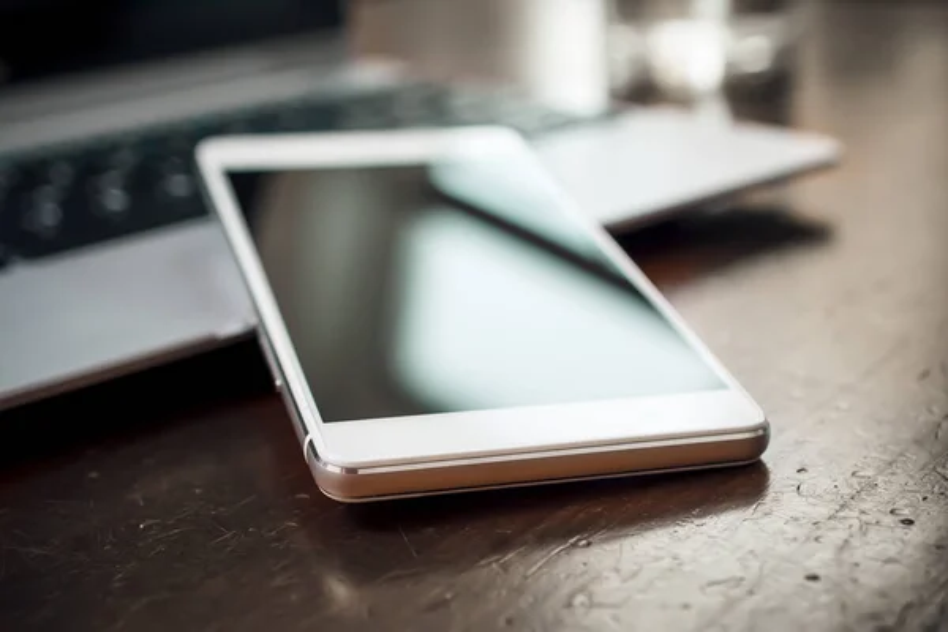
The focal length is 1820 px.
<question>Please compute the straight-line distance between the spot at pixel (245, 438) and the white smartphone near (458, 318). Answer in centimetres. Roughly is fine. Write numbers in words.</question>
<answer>five centimetres</answer>
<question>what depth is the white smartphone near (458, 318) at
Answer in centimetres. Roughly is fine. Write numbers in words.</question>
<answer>thirty-four centimetres</answer>
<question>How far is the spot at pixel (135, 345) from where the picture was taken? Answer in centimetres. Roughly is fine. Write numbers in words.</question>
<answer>thirty-three centimetres</answer>
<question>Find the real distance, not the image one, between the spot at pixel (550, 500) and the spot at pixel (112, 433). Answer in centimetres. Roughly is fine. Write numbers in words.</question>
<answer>nine centimetres</answer>
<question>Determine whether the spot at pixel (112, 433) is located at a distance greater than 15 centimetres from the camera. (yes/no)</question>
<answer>yes</answer>
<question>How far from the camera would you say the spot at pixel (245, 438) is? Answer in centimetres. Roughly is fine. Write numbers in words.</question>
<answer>thirty-three centimetres</answer>
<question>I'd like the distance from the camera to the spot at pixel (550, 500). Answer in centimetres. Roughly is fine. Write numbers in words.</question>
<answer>thirty centimetres</answer>
